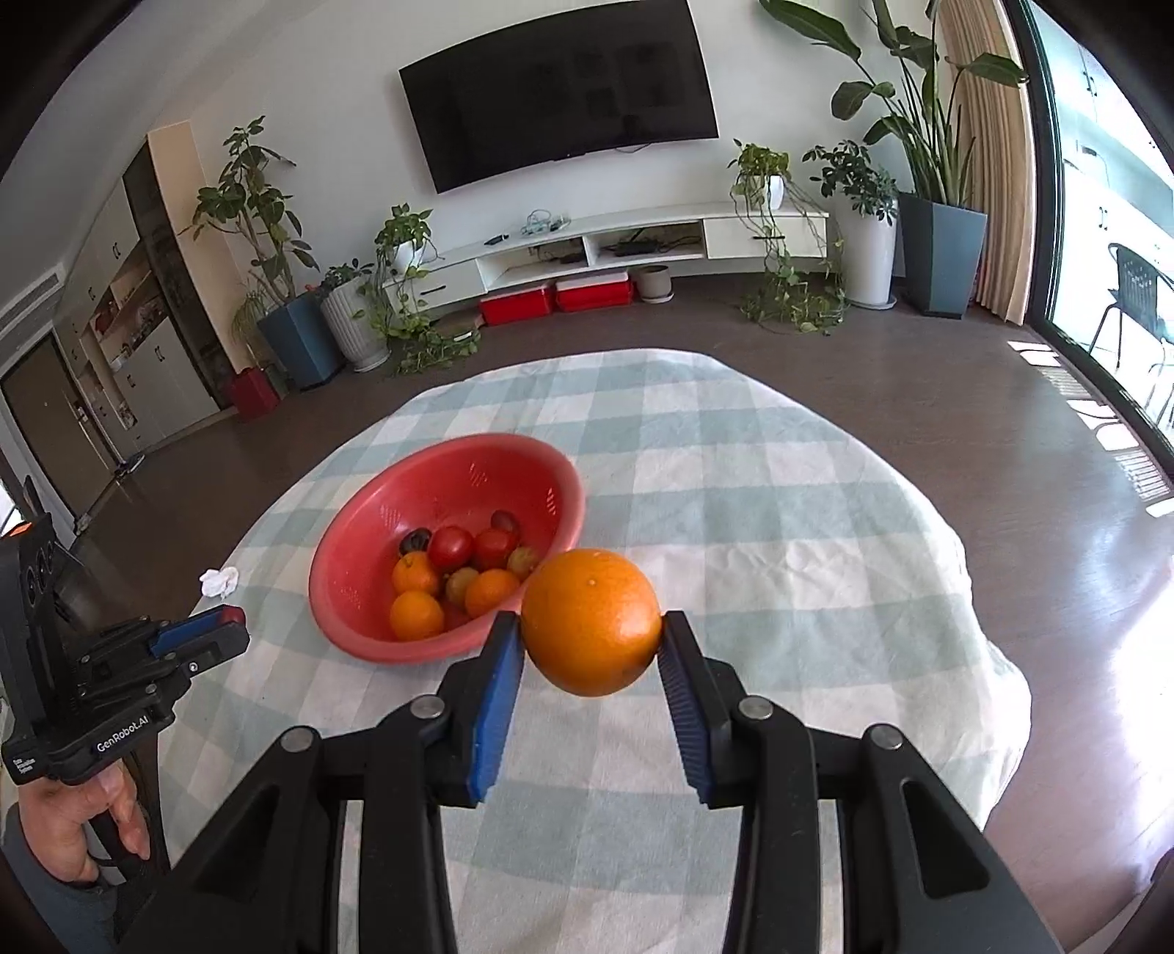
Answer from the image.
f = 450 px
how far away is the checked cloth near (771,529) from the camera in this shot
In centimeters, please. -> 29 cm
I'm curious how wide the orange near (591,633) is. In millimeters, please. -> 37 mm
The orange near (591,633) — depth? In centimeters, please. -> 11 cm
